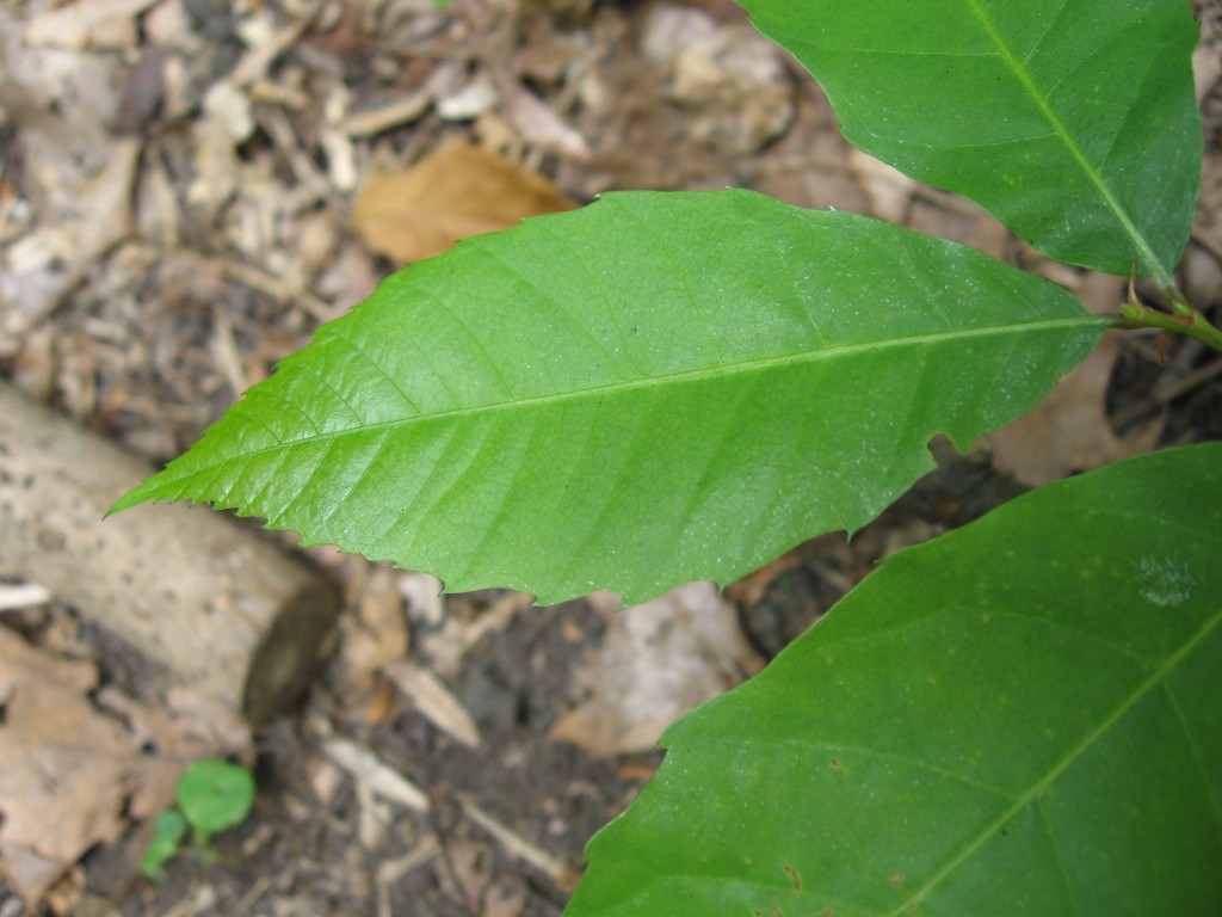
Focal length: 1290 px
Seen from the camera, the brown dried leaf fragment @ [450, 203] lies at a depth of 0.313m.
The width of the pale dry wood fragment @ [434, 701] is 0.008m.
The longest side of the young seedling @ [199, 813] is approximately 0.034m.
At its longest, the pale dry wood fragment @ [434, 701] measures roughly 0.028m.
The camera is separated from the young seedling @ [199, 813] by 0.296m.
